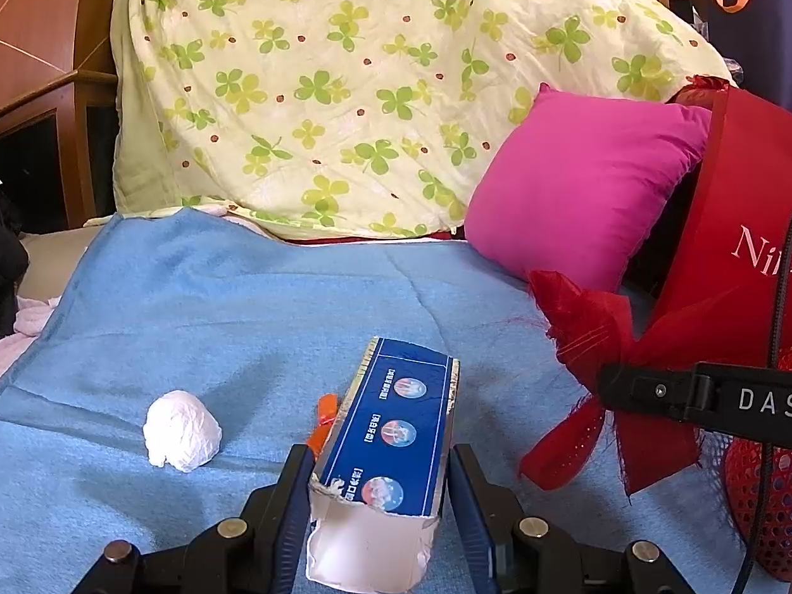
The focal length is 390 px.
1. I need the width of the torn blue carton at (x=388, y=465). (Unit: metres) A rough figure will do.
0.04 m
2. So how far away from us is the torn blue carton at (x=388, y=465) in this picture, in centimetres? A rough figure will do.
11 cm
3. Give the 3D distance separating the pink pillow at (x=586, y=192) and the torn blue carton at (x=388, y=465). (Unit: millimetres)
467 mm
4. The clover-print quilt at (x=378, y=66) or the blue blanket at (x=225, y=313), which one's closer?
The blue blanket
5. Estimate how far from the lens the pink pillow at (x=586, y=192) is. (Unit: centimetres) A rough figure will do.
41 cm
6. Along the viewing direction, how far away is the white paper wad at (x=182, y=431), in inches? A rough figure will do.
9 in
